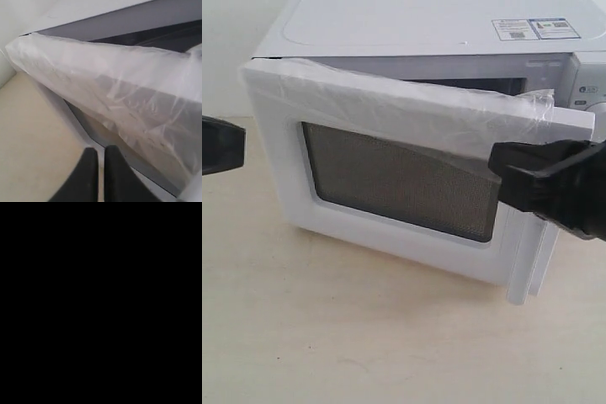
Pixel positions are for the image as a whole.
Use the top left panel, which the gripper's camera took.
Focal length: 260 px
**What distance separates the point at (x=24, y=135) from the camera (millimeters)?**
About 658 mm from the camera.

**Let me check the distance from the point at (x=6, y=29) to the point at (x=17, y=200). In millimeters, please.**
Straight line: 594 mm.

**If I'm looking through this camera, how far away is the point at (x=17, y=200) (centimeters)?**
The camera is 48.7 cm from the point at (x=17, y=200).

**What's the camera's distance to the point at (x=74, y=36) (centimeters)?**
The camera is 31.7 cm from the point at (x=74, y=36).

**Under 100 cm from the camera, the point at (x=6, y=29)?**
yep

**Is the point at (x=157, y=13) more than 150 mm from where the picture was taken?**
yep

